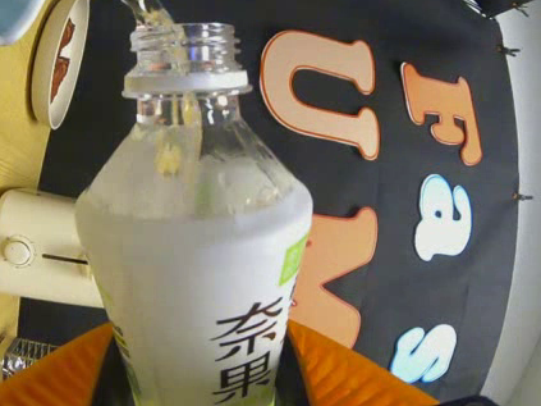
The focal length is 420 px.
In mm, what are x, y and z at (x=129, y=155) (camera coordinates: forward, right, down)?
(88, -31, -12)

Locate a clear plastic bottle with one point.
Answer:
[196, 273]

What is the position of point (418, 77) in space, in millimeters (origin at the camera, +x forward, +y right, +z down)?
(966, 383, -344)

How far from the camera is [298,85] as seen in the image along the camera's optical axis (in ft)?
2.617

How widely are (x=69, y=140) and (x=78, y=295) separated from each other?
354 mm

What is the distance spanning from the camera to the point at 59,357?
10.8cm

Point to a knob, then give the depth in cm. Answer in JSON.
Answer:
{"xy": [15, 249], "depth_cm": 33.6}

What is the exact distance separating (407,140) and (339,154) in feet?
0.689

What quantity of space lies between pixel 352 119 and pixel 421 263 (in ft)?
1.337

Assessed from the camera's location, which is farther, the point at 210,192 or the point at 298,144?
the point at 298,144

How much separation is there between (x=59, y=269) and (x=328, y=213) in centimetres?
53.4

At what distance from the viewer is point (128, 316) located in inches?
3.73

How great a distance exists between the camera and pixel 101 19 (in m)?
0.639

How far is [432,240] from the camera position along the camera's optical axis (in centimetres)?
94.5

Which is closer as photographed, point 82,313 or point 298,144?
point 82,313

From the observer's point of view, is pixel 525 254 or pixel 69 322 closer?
pixel 69 322

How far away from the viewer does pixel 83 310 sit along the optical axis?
1.997ft

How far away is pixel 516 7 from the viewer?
1.135 m

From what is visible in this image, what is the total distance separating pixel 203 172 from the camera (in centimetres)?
8.6
